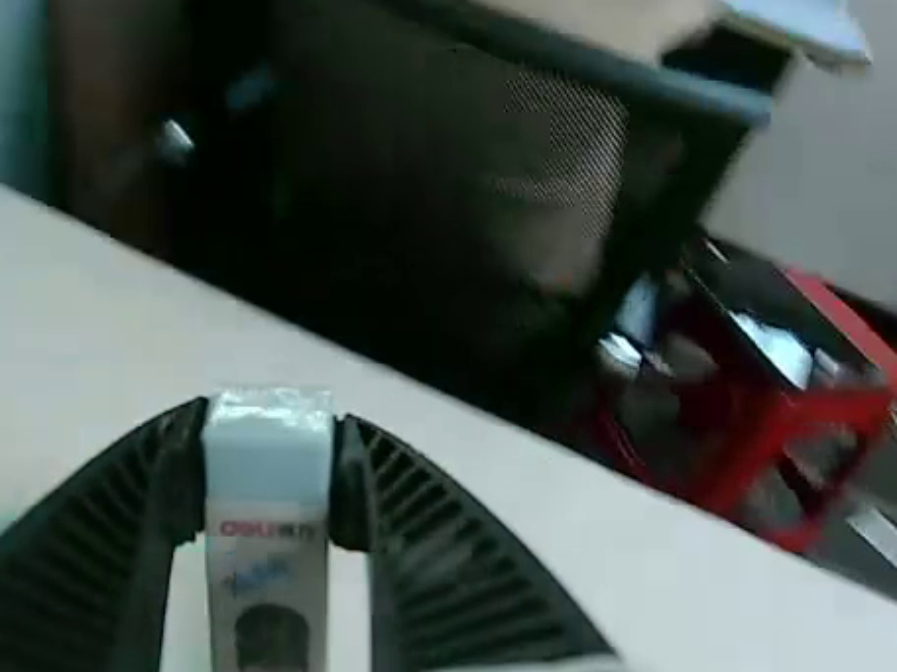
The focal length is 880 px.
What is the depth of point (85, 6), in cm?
120.3
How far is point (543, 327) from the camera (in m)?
0.856
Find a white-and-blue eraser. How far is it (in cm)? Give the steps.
Location: (264, 566)
Endpoints: (207, 580), (327, 580)
Size in the image = 327 − 207 = 120 px
Physical size ≈ 1.9 cm
Depth = focal length × physical size / size in the image = 880 × 1.9 / 120 = 13.9 cm
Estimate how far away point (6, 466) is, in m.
0.480
